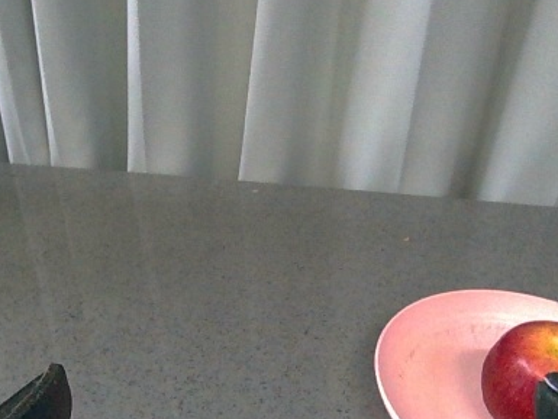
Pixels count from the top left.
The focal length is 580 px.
Which side of centre, right or left, is the only one the apple is absent from?
Answer: left
Seen from the wrist camera, should the robot steer its gripper left or right to retreat from the apple?
Answer: left
